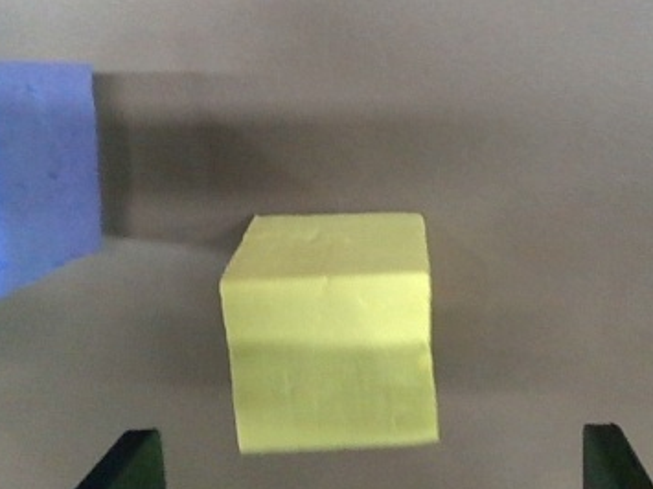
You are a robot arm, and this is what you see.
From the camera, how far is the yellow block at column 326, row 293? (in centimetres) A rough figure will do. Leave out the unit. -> 19
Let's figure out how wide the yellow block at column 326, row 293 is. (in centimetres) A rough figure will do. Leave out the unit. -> 5
